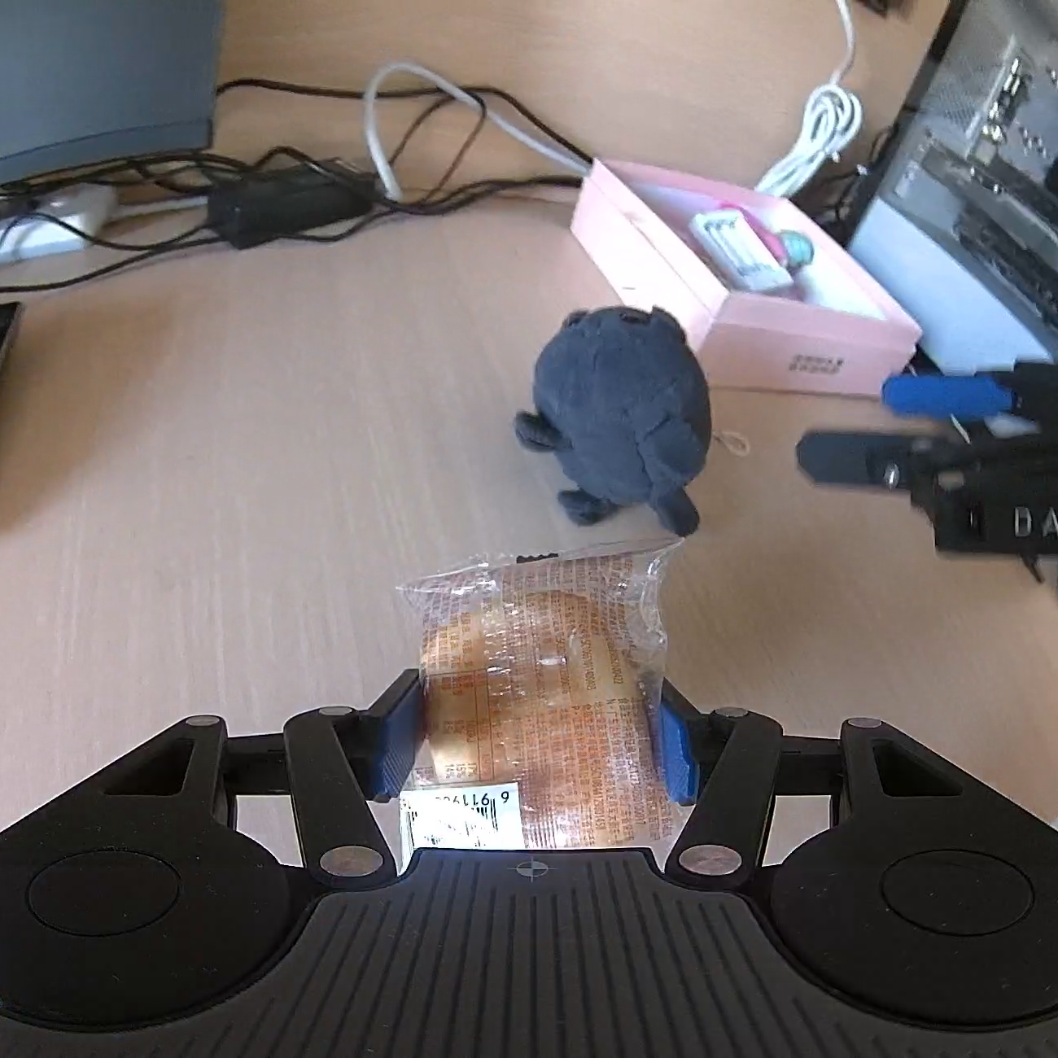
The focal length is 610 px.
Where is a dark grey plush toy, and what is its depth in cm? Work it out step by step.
Position in the image: (622, 415)
Opposite edges: (533, 407), (712, 426)
Span in pixels = sqrt((712 - 533)**2 + (426 - 407)**2) = 180 px
Physical span ~ 6.8 cm
Depth = focal length * physical span / span in pixels = 610 * 6.8 / 180 = 23.0 cm
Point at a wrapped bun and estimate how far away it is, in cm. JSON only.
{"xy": [536, 667], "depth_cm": 13.7}
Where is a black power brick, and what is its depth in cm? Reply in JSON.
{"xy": [284, 202], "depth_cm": 31.4}
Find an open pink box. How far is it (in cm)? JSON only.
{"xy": [795, 342], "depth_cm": 31.8}
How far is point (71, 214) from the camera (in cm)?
27.3
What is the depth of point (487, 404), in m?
0.277
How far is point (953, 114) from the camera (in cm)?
33.4
